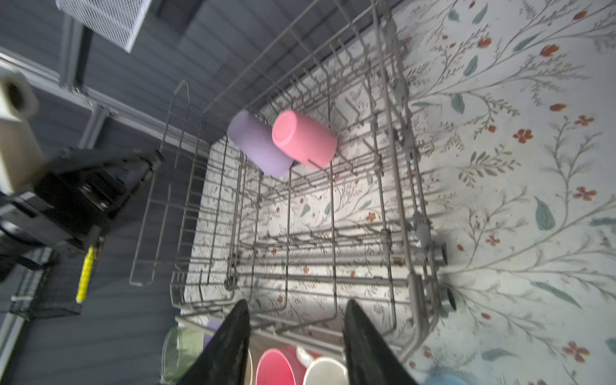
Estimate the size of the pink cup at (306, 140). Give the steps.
Real size ≈ 11.7 cm
Edges: (274, 123), (333, 155)
Apparent size = √((333 - 274)² + (155 - 123)²) = 67 px
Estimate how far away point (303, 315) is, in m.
0.403
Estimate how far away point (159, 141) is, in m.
0.873
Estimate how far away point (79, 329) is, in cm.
61.1
